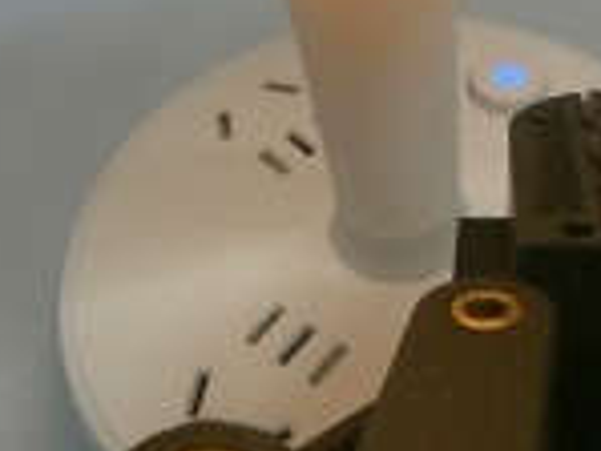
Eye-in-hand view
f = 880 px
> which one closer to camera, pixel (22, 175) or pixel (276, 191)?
pixel (276, 191)
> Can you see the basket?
no
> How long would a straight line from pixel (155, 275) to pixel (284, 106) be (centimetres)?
about 4.2 centimetres
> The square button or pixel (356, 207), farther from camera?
There isn't a square button in this view.
